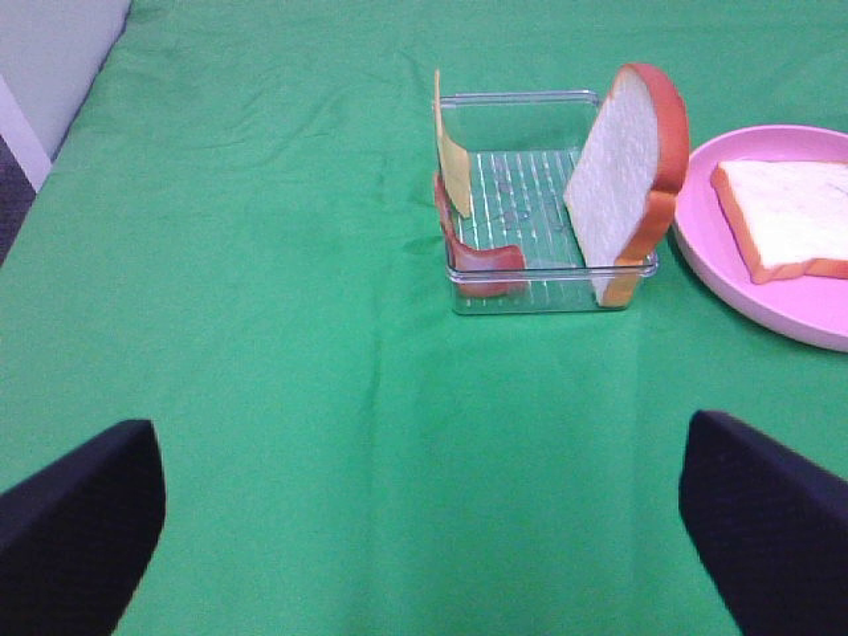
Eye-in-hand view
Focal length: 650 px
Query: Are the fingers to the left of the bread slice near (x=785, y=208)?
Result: yes
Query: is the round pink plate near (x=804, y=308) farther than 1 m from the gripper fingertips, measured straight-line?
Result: no
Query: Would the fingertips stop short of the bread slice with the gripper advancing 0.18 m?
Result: yes
